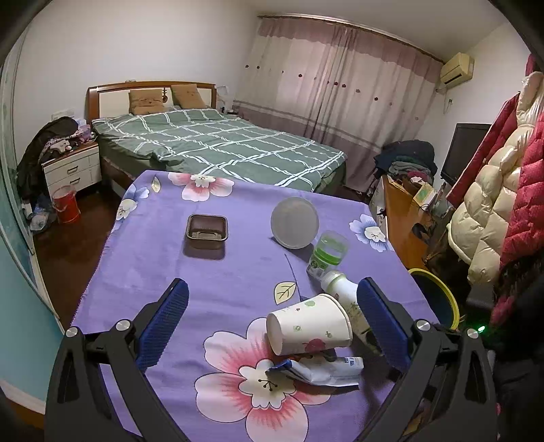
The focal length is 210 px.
* **lens-to-point [379, 90] distance:** 2.20 m.
* **depth order point [154, 104] vs point [188, 92] - farther:** Point [188, 92].
* **more distant of point [160, 100] / point [326, 248]:** Point [160, 100].
* **depth of point [187, 193]:** 0.46 m.
* **straight-line distance point [326, 248] to point [187, 193]:** 0.33 m.
* **point [359, 134] distance from lens:** 2.61 m.
